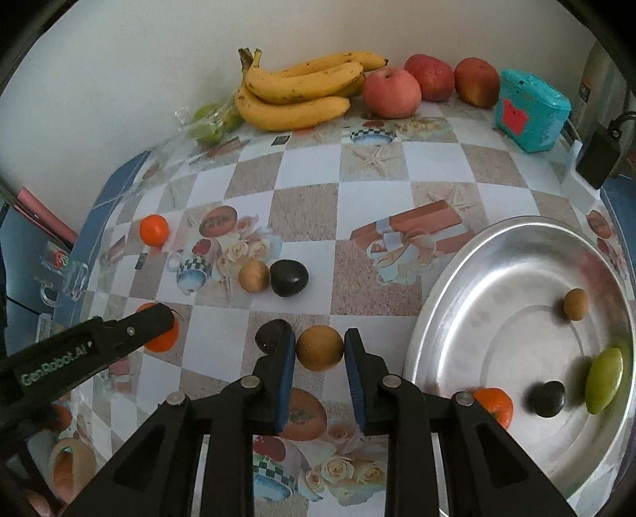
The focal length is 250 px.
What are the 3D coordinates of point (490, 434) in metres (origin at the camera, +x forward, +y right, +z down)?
(0.049, 0.054, 0.050)

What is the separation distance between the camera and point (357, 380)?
85 mm

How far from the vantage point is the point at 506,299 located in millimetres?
142

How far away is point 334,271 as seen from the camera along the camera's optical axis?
0.624 ft

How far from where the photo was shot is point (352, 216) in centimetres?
20.3

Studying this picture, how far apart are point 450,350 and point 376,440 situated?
3.09 inches

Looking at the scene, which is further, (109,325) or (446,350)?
(446,350)

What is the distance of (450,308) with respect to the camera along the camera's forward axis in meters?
0.140

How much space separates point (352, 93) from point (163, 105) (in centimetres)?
41.4

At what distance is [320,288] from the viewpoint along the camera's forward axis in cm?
18.8

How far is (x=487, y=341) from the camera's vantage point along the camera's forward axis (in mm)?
136

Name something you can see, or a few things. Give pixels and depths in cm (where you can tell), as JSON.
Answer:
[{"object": "black adapter", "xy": [600, 153]}, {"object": "green fruit", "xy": [604, 380]}, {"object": "dark plum", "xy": [545, 398]}, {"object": "silver tray", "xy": [449, 330], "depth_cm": 14.3}, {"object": "orange", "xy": [492, 404], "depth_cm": 10.0}, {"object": "teal box", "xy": [530, 109]}]

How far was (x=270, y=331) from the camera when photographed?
0.541ft

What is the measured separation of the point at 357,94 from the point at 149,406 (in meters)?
0.473

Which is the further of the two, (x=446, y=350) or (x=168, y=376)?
(x=168, y=376)

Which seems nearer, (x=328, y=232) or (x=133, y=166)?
(x=328, y=232)

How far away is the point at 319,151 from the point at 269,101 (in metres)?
0.118

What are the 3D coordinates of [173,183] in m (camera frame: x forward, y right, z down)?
(0.310, -0.220, -0.138)
